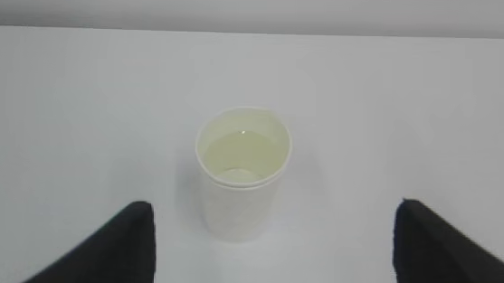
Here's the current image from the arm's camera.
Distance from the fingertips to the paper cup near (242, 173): 25 cm.
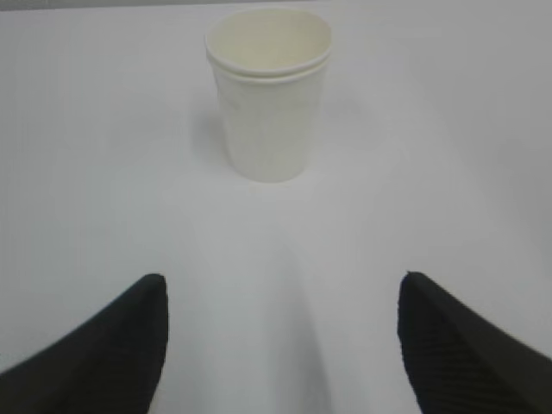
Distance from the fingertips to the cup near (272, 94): 12 cm.
